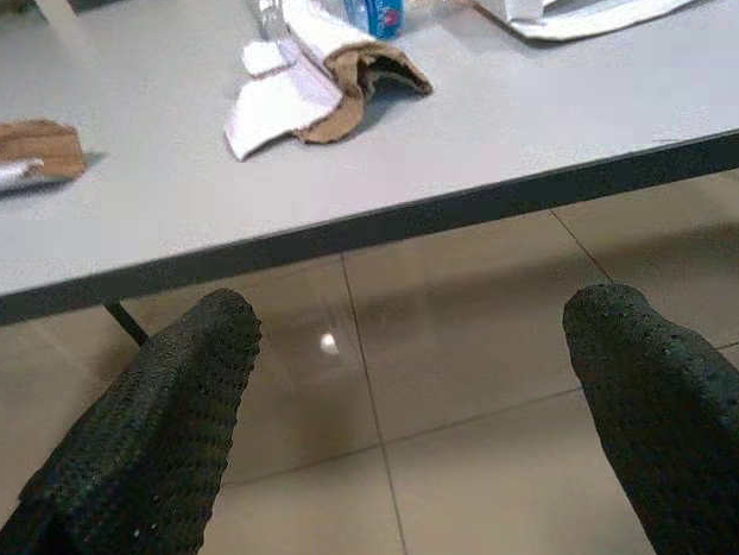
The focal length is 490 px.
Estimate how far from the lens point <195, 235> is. Around 218 mm
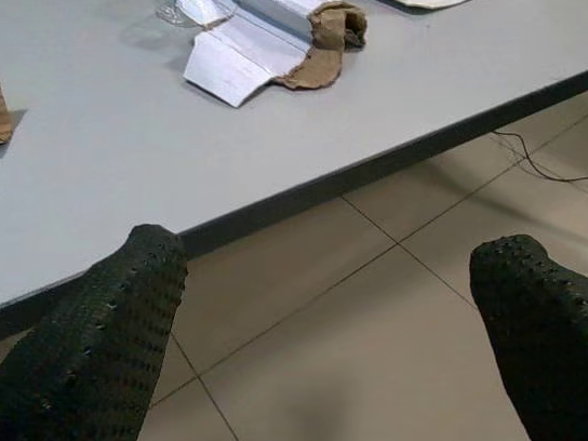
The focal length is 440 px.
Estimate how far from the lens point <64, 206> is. Around 174 mm
